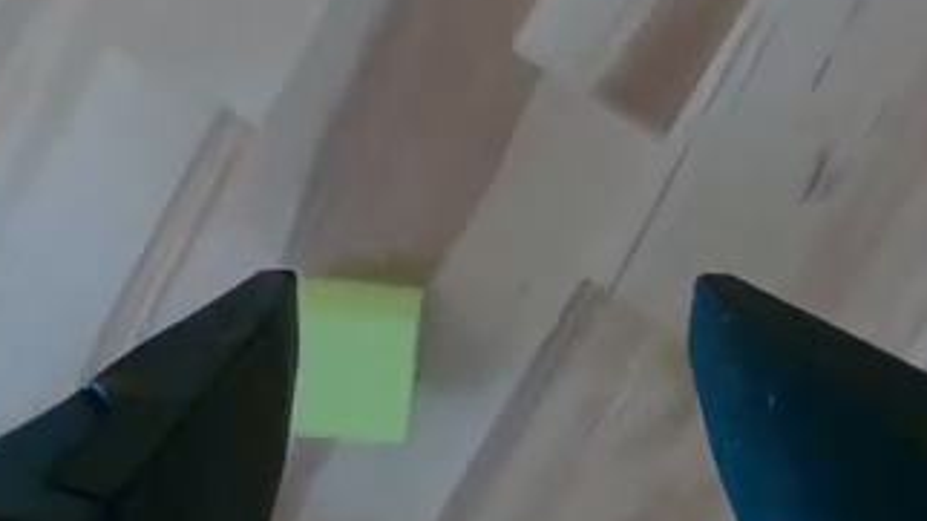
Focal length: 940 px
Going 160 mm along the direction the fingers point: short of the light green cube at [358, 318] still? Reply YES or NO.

NO

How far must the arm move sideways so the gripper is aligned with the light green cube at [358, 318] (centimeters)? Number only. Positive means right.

-3

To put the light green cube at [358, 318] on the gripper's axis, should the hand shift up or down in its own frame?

down

